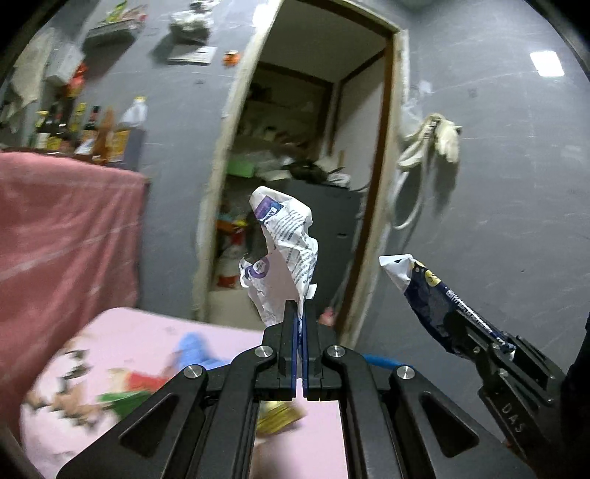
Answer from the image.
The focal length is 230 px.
Out of the blue wrapper near (435,301) and point (426,92), which one is the farther away? -> From the camera's viewpoint, the farther of the blue wrapper near (435,301) and point (426,92) is point (426,92).
does the crumpled white wrapper near (281,254) sit further than 0.27 m away from the lens -> No
Which one is more in the foreground, point (117,224) or the pink bedsheet near (147,338)? -> Of the pink bedsheet near (147,338) and point (117,224), the one nearer the lens is the pink bedsheet near (147,338).
Please report the distance between the lens and point (290,154). -> Point (290,154) is at a depth of 2.005 m.
Work out how far point (228,111) is from the camera's viewpoint. -> In this image, the depth of point (228,111) is roughly 0.663 m.
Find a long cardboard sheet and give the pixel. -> I can't find the long cardboard sheet in this picture.
Compare the depth of the open doorway near (387,110) and point (265,164). Which is farther? -> Comparing the open doorway near (387,110) with point (265,164), the object at greater depth is point (265,164).
